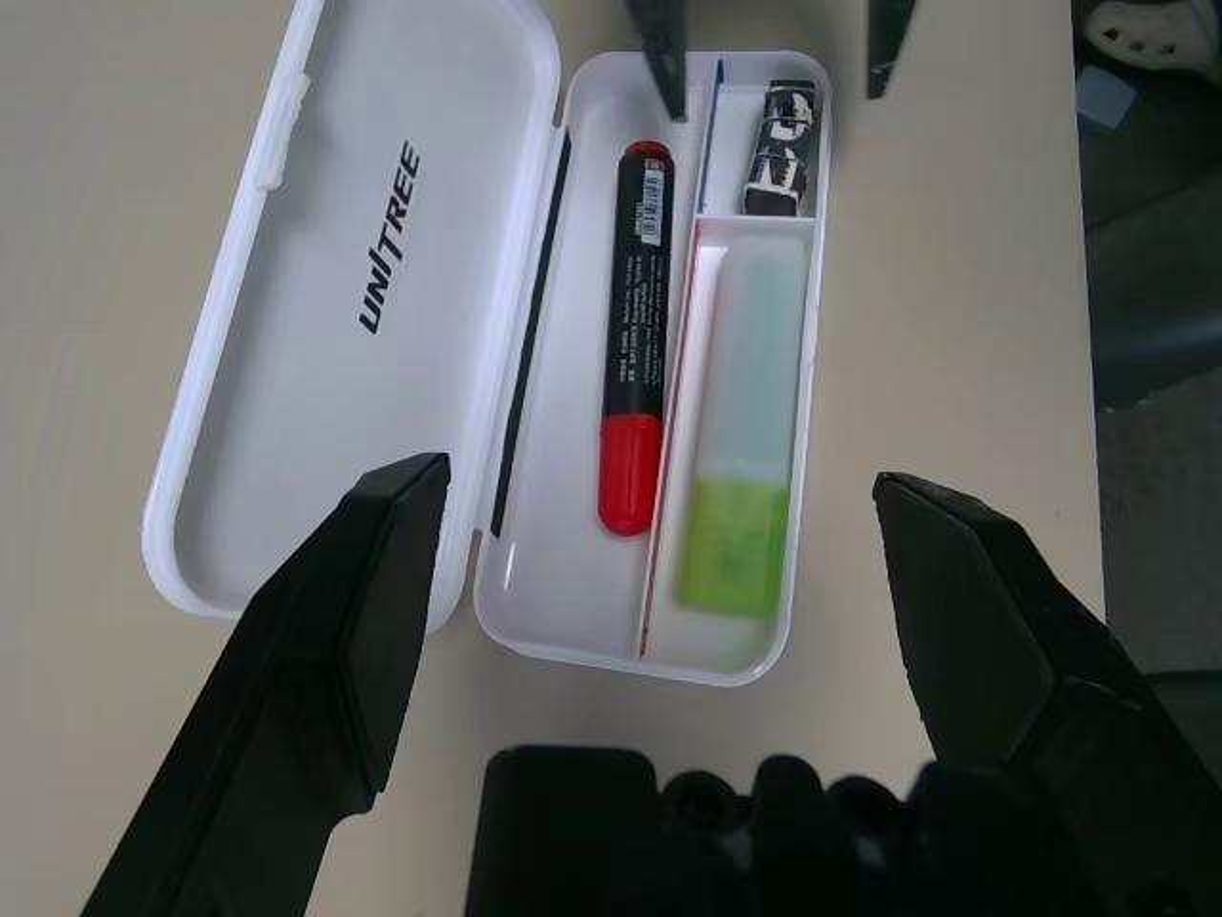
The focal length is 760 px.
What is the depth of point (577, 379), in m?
0.234
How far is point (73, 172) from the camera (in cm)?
29.9
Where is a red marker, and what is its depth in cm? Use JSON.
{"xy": [631, 449], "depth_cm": 21.5}
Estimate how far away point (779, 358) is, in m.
0.223
